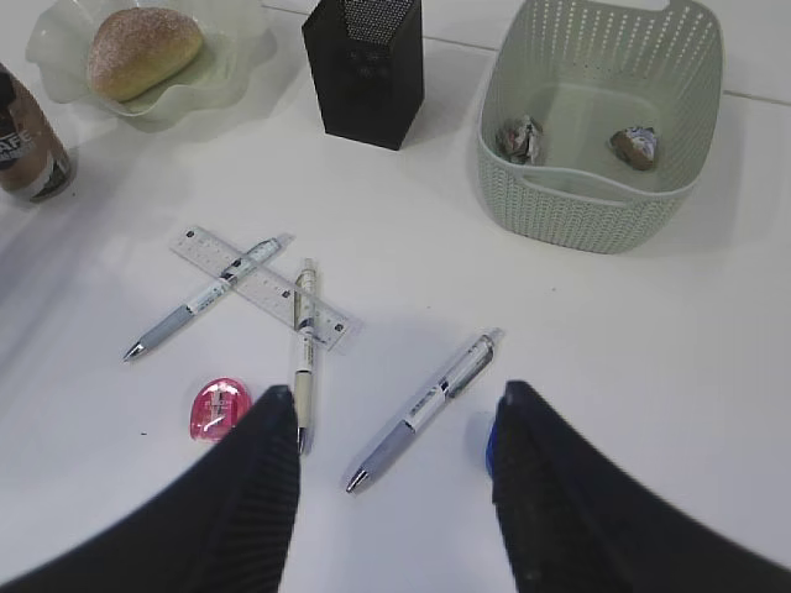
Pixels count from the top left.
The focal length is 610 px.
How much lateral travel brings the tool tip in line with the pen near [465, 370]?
Right by 54 mm

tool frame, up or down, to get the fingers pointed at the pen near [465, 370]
Down

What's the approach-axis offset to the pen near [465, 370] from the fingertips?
Approximately 246 mm

